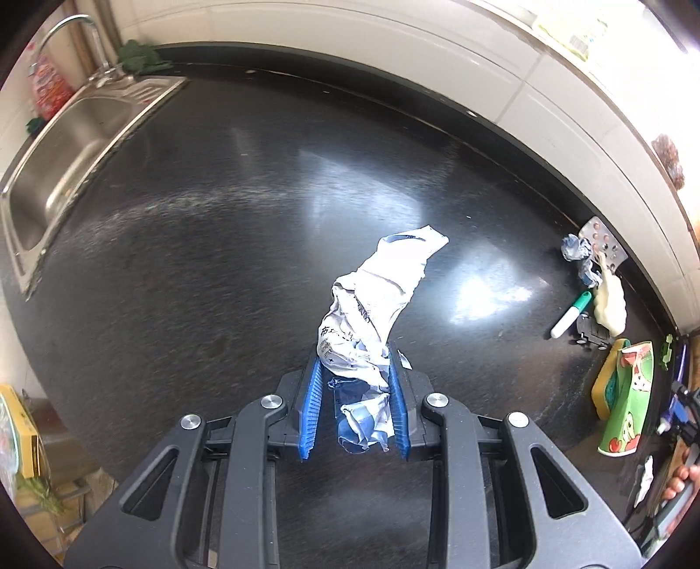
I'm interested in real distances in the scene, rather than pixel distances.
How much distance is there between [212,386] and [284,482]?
3.50 inches

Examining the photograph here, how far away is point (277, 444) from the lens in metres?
0.062

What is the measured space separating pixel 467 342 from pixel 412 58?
31.3 cm

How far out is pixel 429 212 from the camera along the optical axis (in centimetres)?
23.7

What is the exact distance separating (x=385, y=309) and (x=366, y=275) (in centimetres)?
1.7

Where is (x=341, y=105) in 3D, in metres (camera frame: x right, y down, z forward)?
(-0.011, -0.214, 0.267)

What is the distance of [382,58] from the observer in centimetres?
23.5

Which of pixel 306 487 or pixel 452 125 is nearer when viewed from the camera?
pixel 306 487

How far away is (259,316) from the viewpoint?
0.612 feet

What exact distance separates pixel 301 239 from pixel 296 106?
18.1cm

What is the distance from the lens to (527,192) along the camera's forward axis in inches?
11.08

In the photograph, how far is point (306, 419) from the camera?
0.241 feet

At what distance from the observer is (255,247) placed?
20.1 centimetres

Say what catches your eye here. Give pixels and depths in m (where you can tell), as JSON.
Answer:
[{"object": "crumpled foil ball", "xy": [576, 252], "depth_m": 0.232}, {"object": "toy car", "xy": [591, 333]}, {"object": "steel sink", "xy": [66, 145]}, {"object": "black counter", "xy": [197, 245], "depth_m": 0.194}, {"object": "green marker", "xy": [571, 313], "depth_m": 0.222}, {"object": "green paper cup", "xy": [630, 394]}]

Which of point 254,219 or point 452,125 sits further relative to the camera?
point 452,125

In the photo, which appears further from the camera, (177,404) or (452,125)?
(452,125)

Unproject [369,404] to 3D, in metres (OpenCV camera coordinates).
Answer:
(0.007, 0.045, 0.095)

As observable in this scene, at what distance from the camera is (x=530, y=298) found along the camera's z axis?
0.231 metres
